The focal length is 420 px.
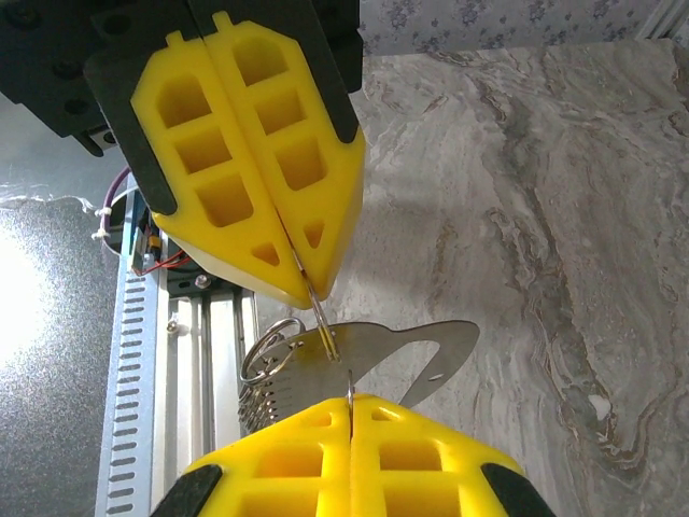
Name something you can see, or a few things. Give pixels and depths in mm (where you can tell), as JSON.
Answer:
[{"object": "keyring", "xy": [275, 326]}, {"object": "flat silver key", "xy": [415, 354], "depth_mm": 386}]

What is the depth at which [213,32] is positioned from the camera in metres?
0.092

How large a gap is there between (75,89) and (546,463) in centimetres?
39.5

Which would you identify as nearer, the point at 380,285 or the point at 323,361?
the point at 323,361

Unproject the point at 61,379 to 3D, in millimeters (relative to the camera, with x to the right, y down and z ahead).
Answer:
(-245, 104, 359)

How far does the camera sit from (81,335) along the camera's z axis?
0.380m

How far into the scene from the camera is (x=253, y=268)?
0.304ft

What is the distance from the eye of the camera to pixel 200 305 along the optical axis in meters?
0.401

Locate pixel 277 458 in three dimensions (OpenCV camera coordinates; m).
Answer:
(-0.012, 0.034, 0.072)

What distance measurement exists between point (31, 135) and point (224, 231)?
55.6 cm

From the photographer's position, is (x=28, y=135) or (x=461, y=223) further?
(x=28, y=135)

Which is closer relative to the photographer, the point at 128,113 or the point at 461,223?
the point at 128,113

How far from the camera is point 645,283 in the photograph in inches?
17.23

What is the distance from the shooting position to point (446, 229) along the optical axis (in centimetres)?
46.1

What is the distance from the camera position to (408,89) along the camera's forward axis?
1.909 feet

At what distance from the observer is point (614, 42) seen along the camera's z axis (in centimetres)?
67.4

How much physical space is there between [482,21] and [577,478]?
64.8 cm

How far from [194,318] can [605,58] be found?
0.707 meters
